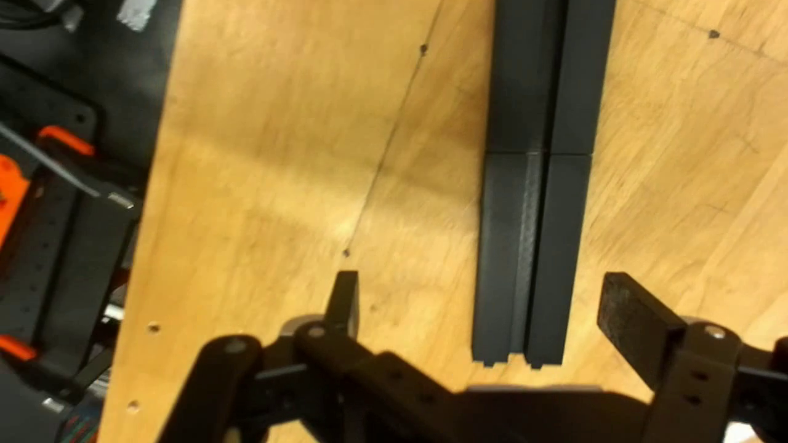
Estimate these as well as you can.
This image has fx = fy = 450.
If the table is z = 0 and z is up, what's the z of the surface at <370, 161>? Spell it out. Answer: Zero centimetres
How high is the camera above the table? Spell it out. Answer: Twenty-nine centimetres
